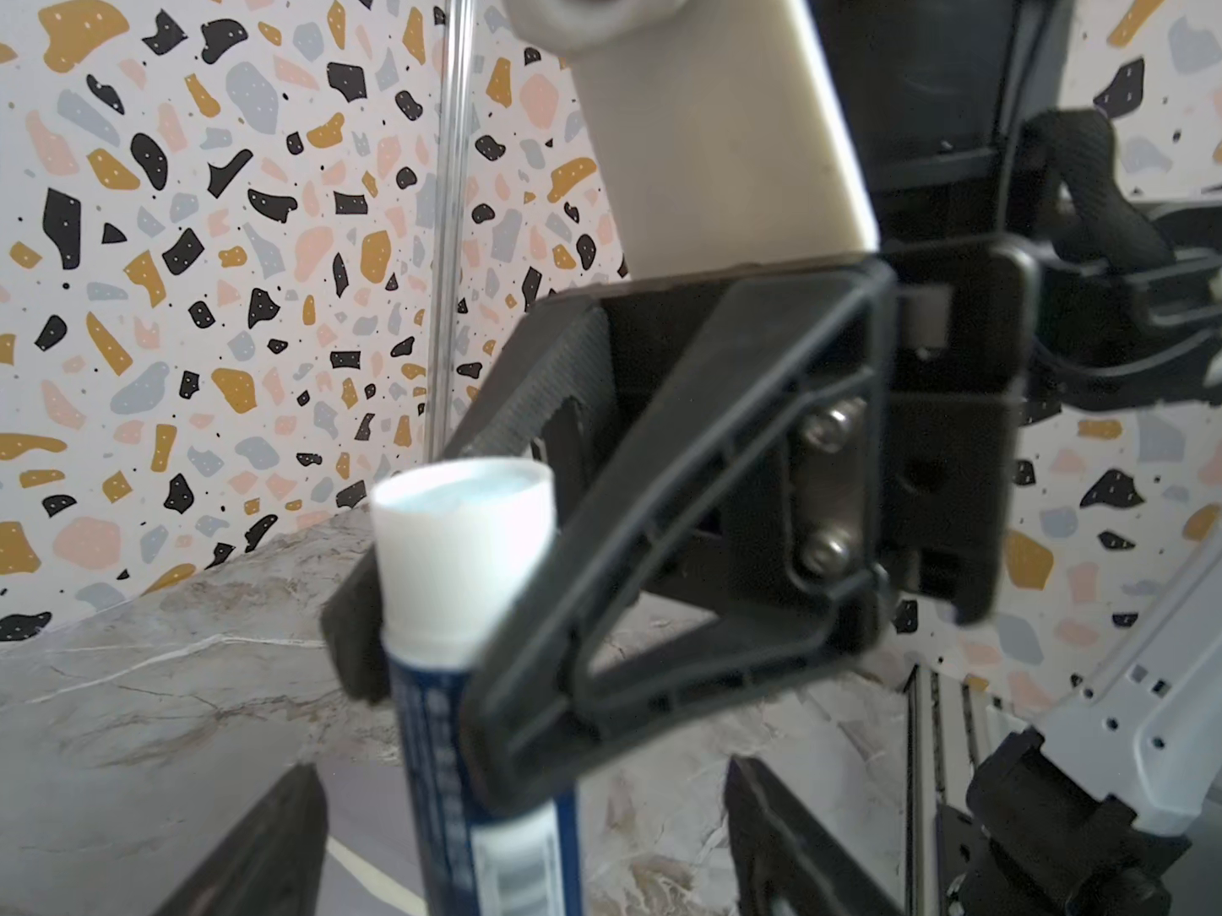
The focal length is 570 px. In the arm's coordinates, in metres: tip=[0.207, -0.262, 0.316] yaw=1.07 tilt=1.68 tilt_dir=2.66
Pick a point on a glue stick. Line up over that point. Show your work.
Glue stick: pixel (463, 517)
Spot straight below the gripper: (522, 806)
Gap right in the picture ≈ -0.013 m
Gap up in the picture ≈ -0.013 m, ignoring height (the point only appears above the landing spot because of the viewpoint)
Picture right, in the arm's axes = (cos(yaw), sin(yaw)) = (cos(1.07), sin(1.07)) = (0.480, 0.877)
Picture up, in the arm's axes = (-sin(yaw), cos(yaw)) = (-0.877, 0.480)
Move = gap right × picture right + gap up × picture up = -0.013 × (0.480, 0.877) + (-0.013) × (-0.877, 0.480) = (0.005, -0.018) m
Goal = tip + move = (0.207, -0.262) + (0.005, -0.018) = (0.212, -0.280) m
Length of the move = √(0.005² + (-0.018)²) = 0.019 m
Lined up before moving (within 0.02 m)? 0.019 < 0.02, so yes
